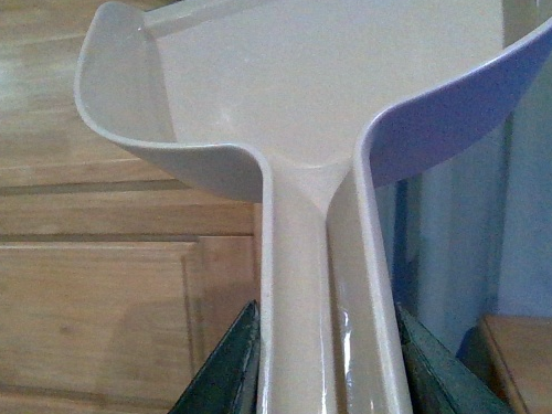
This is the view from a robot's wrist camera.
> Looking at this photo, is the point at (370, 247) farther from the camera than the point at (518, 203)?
No.
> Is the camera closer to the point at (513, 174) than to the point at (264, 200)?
No.
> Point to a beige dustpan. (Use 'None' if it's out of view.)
(296, 75)
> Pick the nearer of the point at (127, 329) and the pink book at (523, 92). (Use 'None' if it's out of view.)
None
